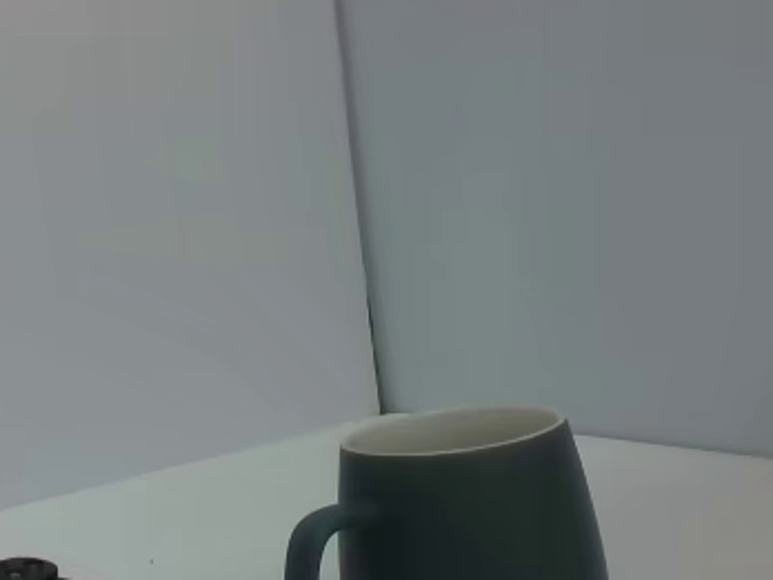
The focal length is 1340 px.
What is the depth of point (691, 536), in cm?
61.9
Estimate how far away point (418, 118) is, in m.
0.92
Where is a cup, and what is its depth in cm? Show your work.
Pixel: (472, 547)
Edge pixels: (288, 569), (600, 548)
Size in pixels = sqrt((600 - 288)^2 + (569 - 548)^2) = 313 px
True size ≈ 11.0 cm
Distance = focal length * true size / size in pixels = 1340 * 11.0 / 313 = 47.1 cm
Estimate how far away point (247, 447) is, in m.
0.97
